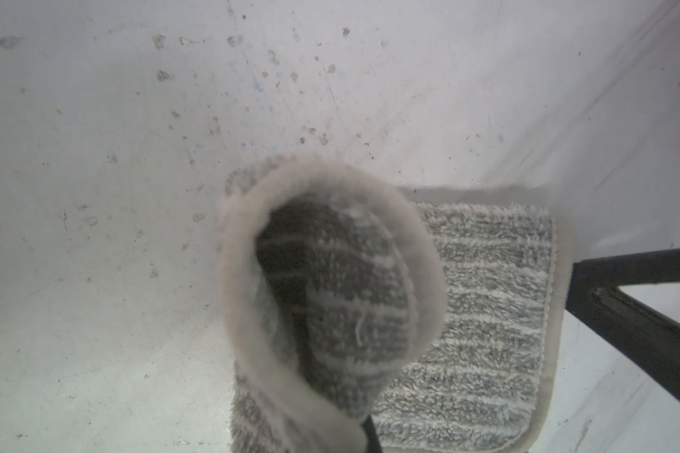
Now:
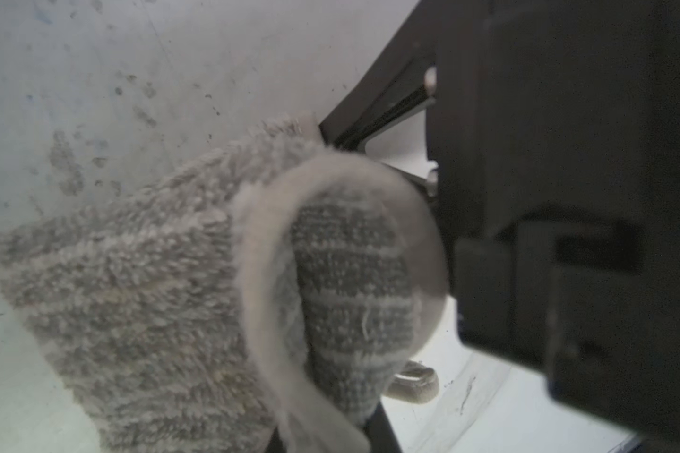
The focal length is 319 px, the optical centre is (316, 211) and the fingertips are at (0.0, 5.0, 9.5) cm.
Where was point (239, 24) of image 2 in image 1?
[395, 86]
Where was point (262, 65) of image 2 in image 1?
[410, 118]
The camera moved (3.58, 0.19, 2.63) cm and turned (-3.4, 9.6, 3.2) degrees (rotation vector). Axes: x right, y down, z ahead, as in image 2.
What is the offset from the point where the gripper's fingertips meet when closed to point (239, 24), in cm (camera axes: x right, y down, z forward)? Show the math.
Match in image 1: (395, 86)
Lens distortion: small
Corrected for the turn = (395, 86) rotated by (3.4, -9.6, -3.2) degrees = (334, 64)
Disparity in x = 334 − 239 = 95 px
Pixels from centre = 334 − 316 = 18 px
Depth = (focal length × move right − pixels from centre × move ahead) / disparity = (319 × 3.58 − 18 × 2.63) / 95 = (1142.02 − 47.34) / 95 = 1094.68 / 95 = 11.5 cm
Right of the camera ≈ -2.8 cm
Down from the camera ≈ -6.4 cm
Offset = (right, down, depth) − fingertips = (-2.8, -6.4, 11.5) − (0.0, 5.0, 9.5) = (-2.8, -11.4, 2.0) cm
Between the fingers? no
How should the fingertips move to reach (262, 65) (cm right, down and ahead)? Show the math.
Match in image 1: (410, 118)
Lens distortion: small
Corrected for the turn = (410, 118) rotated by (3.4, -9.6, -3.2) degrees = (350, 97)
Disparity in x = 350 − 262 = 88 px
Pixels from centre = 350 − 316 = 34 px
Depth = (focal length × move right − pixels from centre × move ahead) / disparity = (319 × 3.58 − 34 × 2.63) / 88 = (1142.02 − 89.42) / 88 = 1052.6 / 88 = 12.0 cm
Right of the camera ≈ -2.0 cm
Down from the camera ≈ -5.1 cm
Offset = (right, down, depth) − fingertips = (-2.0, -5.1, 12.0) − (0.0, 5.0, 9.5) = (-2.0, -10.1, 2.5) cm
Between the fingers? no
